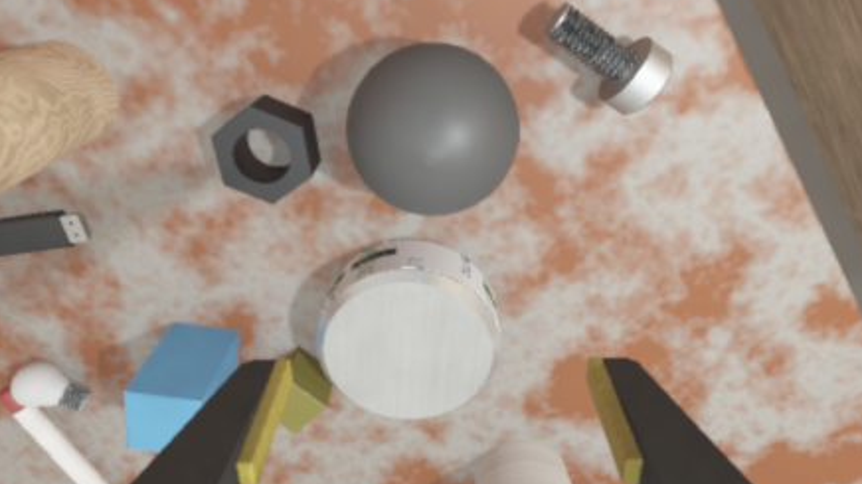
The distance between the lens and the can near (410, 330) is 25.6 centimetres.
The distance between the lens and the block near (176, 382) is 26.0 centimetres.
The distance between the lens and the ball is 18.9 centimetres.
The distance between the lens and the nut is 25.3 centimetres.
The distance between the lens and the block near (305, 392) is 28.2 centimetres.
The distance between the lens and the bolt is 22.3 centimetres.
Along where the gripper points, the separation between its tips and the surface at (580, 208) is 17.5 centimetres.
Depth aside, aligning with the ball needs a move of 0.2 centimetres to the left and 0.4 centimetres up.
